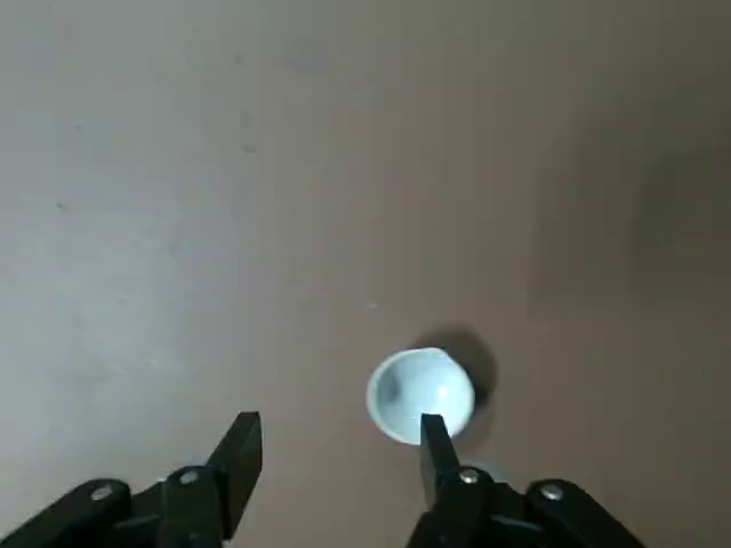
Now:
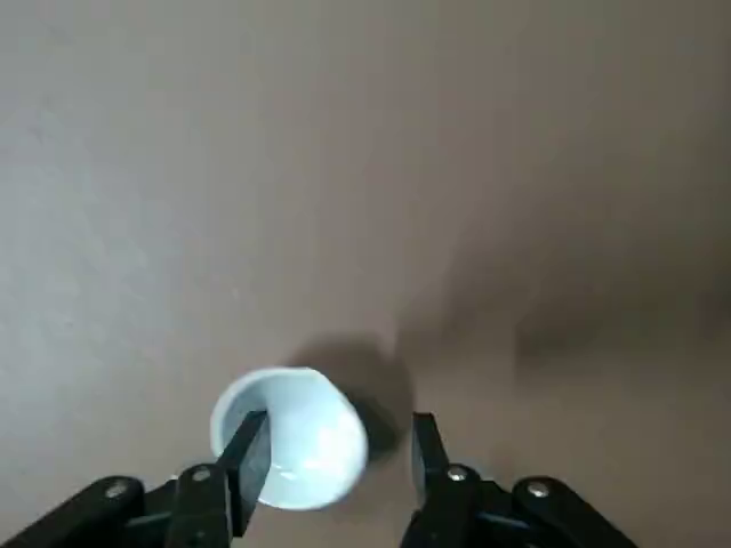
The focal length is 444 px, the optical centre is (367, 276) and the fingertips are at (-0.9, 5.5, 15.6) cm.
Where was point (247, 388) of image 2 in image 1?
[387, 368]
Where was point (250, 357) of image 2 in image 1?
[383, 348]
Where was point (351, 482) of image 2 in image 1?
[465, 421]
